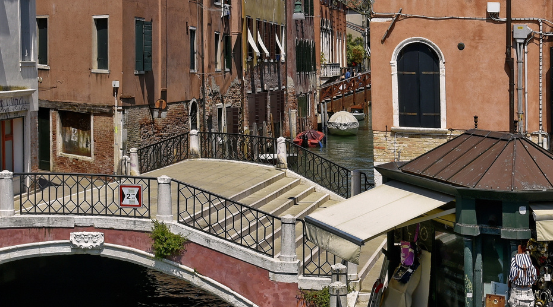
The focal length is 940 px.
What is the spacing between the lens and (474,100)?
1791 centimetres

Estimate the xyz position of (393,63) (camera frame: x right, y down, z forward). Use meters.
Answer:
(2.26, -1.73, 18.13)

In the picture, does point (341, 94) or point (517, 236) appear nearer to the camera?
point (517, 236)

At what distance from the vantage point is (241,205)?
15.0 meters

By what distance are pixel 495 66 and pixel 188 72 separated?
1428cm

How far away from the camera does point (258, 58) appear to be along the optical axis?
39.1 metres

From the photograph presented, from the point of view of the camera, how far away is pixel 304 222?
35.2ft

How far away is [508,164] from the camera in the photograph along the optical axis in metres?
9.53

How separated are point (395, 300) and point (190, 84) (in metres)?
20.5

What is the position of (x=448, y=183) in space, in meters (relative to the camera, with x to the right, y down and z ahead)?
(1.78, 0.31, 9.63)

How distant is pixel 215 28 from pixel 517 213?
981 inches

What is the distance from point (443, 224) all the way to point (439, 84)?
8.11 meters

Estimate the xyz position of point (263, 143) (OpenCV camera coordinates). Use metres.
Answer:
(-0.46, -0.37, 35.11)

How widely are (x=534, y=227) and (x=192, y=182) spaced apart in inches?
506

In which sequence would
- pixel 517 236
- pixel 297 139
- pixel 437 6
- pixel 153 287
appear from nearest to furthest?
pixel 517 236, pixel 437 6, pixel 153 287, pixel 297 139

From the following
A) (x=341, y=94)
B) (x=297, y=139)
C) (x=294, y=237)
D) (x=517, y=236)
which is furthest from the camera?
(x=341, y=94)

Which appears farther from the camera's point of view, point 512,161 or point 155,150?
point 155,150

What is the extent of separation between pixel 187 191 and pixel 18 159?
3.95 m

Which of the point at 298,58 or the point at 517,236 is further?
the point at 298,58

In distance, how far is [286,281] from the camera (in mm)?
14773

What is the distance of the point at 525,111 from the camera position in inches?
697

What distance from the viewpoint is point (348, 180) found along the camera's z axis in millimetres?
21812

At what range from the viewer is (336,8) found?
216 ft
